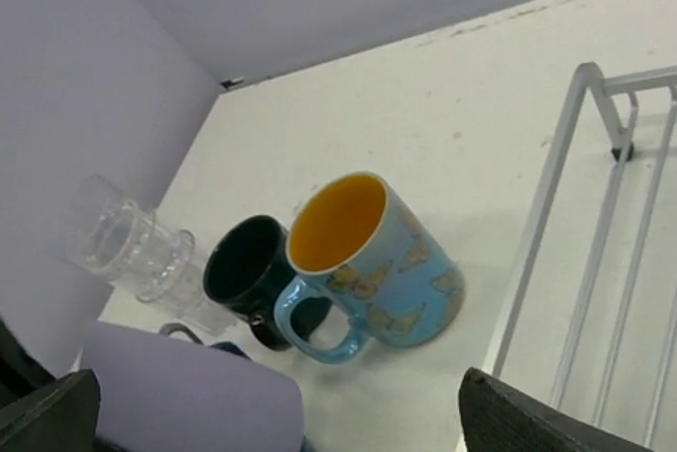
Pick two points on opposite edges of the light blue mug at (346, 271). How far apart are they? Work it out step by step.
True size ≈ 12.7 cm
Opposite edges: (299, 215), (408, 346)
Apparent size = √((408 - 299)² + (346 - 215)²) = 170 px
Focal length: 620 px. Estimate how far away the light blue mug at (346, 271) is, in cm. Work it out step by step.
Depth = focal length · true size / apparent size = 620 · 12.7 / 170 = 46.3 cm
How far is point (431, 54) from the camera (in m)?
0.652
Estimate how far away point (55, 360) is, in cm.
83.6
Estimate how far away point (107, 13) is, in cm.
86.3
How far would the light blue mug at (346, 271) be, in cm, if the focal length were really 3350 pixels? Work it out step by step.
Depth = focal length · true size / apparent size = 3350 · 12.7 / 170 = 250.3 cm
